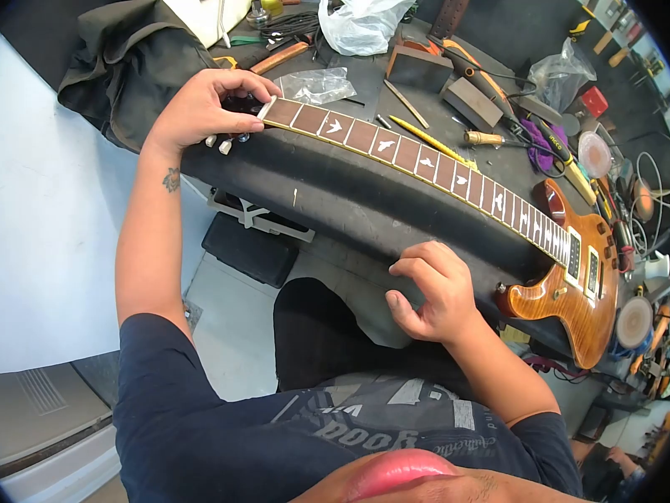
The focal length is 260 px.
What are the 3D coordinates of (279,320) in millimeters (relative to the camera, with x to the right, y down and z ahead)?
(-126, 157, 561)

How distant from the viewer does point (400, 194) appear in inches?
13.24

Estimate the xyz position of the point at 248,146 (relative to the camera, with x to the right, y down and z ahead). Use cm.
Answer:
(-12.0, -14.9, 32.7)

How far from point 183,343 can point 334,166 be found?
0.998ft

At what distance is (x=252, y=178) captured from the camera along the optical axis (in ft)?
1.057

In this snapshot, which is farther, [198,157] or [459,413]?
[198,157]

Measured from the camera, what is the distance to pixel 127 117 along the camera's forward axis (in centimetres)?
25.6

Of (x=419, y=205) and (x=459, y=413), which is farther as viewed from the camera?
(x=419, y=205)

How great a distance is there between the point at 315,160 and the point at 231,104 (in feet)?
0.476

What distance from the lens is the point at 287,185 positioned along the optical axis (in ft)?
1.063

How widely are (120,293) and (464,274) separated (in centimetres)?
42.7

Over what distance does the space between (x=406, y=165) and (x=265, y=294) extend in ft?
2.938

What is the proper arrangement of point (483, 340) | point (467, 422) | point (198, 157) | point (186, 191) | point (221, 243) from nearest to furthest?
point (467, 422)
point (483, 340)
point (198, 157)
point (186, 191)
point (221, 243)

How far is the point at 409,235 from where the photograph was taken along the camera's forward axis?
1.085 feet

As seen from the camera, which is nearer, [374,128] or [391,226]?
[374,128]

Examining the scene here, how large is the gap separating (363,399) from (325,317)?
24.8cm

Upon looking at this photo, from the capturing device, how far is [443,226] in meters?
0.336

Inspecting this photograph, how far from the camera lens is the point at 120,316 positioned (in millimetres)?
247

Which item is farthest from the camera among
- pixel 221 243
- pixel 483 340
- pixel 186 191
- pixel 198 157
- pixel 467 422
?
pixel 221 243

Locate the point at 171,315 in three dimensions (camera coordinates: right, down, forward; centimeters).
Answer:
(-21.3, 8.4, 27.9)

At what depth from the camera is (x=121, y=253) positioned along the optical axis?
0.239 m

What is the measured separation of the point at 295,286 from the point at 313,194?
1.060ft

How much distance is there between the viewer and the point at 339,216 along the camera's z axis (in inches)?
12.88
